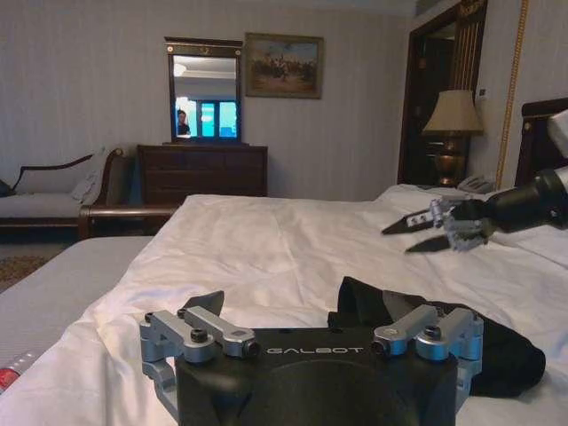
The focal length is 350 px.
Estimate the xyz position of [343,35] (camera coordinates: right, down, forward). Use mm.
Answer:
(595, -1900, 3640)

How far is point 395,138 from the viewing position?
3960mm

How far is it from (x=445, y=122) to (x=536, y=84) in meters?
0.572

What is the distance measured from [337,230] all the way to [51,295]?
0.921m

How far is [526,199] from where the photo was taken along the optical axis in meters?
0.376

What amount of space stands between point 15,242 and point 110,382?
10.824 feet

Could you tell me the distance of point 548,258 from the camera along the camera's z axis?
3.003 feet

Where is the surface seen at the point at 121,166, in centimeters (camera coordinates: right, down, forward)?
(-142.7, -44.0, 302.4)

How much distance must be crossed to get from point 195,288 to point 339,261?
365 millimetres

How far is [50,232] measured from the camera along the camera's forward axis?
10.578ft

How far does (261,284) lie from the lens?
2.380 ft

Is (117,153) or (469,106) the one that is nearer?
(469,106)

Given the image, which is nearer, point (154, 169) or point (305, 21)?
point (154, 169)

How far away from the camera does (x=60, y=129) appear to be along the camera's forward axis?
3.371 metres

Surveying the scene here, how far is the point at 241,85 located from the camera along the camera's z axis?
3.561m

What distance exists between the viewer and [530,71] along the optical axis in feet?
7.350

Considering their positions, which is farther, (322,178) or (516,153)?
(322,178)

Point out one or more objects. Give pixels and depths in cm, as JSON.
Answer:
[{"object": "cloth", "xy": [497, 354], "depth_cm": 46.4}]
